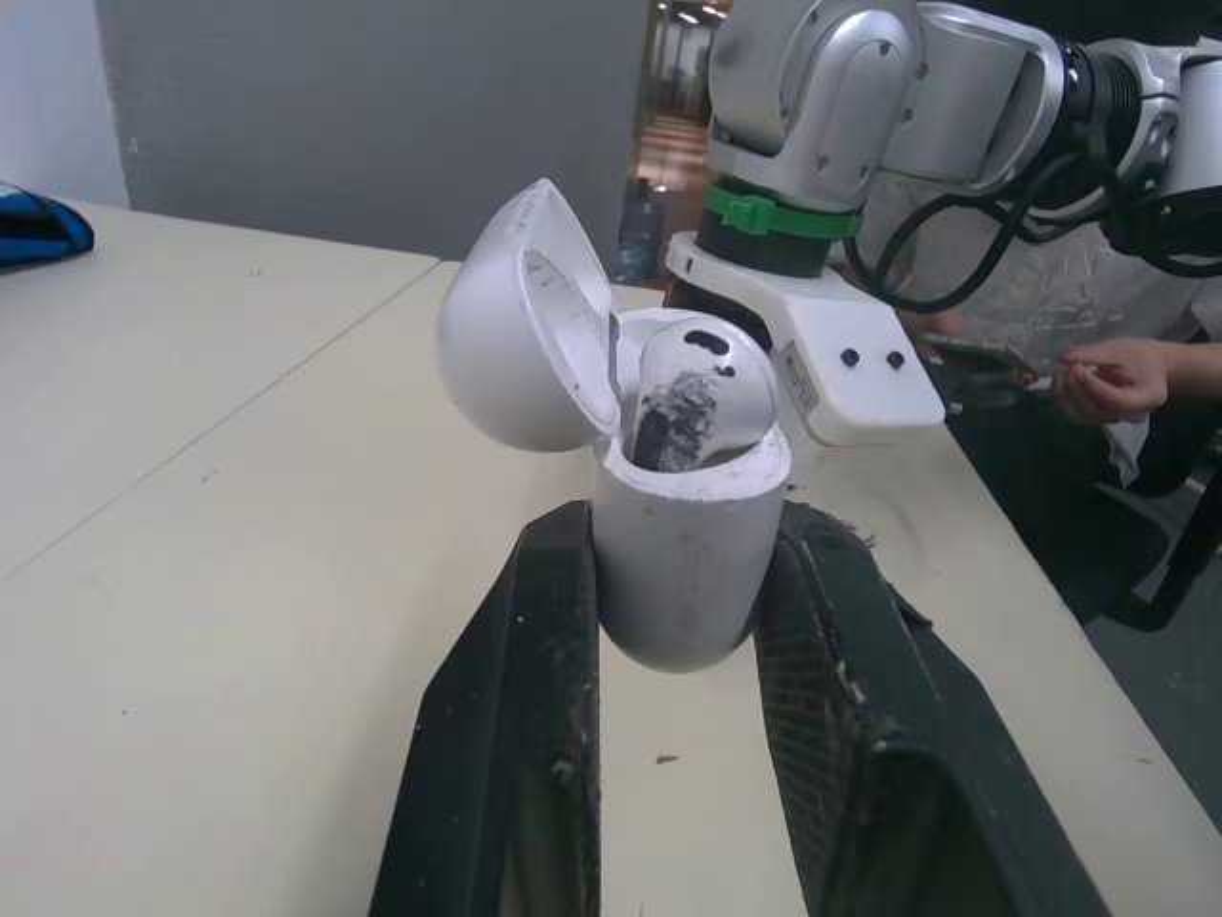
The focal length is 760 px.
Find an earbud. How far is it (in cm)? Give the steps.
Position in the image: (707, 402)
Endpoints: (704, 318), (704, 467)
Size in the image = 467 - 318 = 149 px
Actual size: about 1.5 cm
Distance from the camera = focal length * actual size / size in the image = 760 * 1.5 / 149 = 7.7 cm
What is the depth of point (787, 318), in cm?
21.8
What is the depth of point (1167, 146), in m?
0.277
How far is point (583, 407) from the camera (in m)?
0.072
